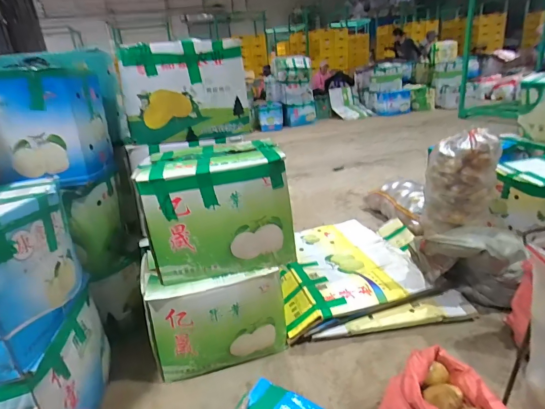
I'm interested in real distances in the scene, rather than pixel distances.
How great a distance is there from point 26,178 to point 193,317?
27.04 inches

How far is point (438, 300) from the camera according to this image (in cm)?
140.9

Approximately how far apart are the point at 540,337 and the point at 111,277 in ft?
4.46

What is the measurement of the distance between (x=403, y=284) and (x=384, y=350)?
29.4cm

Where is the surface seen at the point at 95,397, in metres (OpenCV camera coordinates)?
(-0.542, 0.591, 1.088)

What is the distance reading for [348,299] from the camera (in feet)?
4.54

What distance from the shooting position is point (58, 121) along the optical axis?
1105mm

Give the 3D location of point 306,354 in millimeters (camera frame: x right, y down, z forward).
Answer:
(123, 542, 1281)

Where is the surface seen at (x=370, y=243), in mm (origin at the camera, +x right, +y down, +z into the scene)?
(494, 199, 1792)

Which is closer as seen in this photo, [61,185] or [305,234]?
[61,185]

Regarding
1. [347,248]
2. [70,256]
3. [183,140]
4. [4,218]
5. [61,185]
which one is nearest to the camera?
[4,218]

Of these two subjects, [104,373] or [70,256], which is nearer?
[70,256]

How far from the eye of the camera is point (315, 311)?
1325 millimetres

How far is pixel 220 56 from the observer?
4.213ft

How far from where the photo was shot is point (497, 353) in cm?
123.5

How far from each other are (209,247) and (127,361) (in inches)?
28.10

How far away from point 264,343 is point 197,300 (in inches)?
12.55

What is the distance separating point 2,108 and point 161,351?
2.941ft

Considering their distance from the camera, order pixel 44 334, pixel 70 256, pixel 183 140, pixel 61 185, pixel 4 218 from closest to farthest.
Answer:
pixel 4 218 < pixel 44 334 < pixel 70 256 < pixel 61 185 < pixel 183 140

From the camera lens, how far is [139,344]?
1455 mm

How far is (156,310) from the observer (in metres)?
1.10

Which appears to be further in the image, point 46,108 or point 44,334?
point 46,108

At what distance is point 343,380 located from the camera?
1.20m
